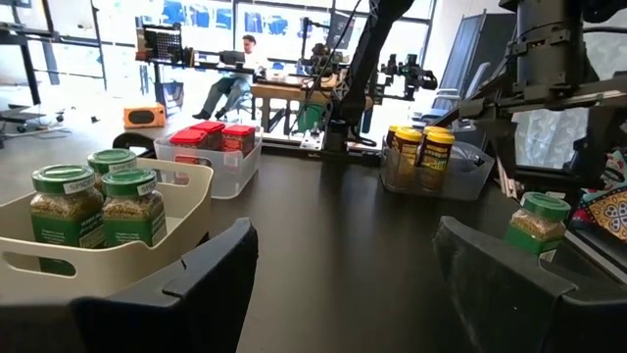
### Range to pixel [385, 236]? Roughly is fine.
0.47 m

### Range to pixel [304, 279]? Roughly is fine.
0.36 m

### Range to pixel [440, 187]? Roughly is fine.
0.60 m

